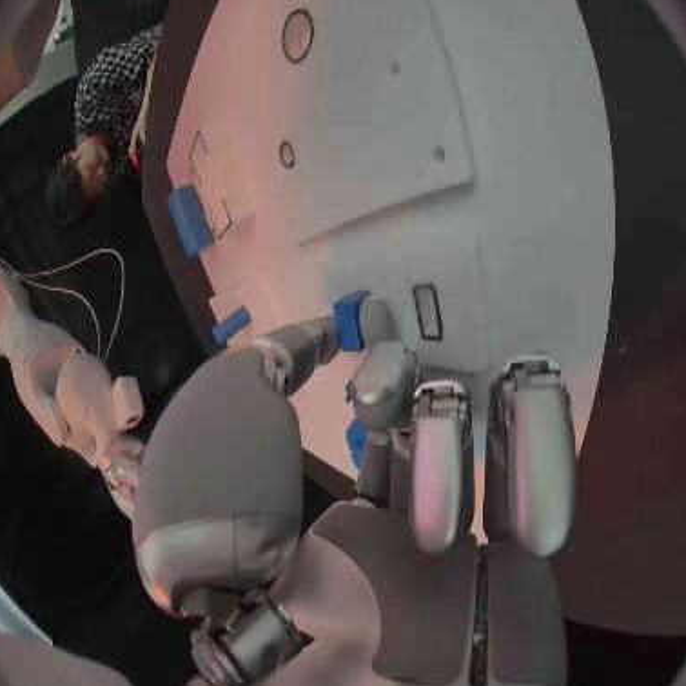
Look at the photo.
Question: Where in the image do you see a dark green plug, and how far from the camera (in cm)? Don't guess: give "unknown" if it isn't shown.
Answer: unknown

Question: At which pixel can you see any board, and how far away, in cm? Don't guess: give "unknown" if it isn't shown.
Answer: (362,109), 8.5 centimetres

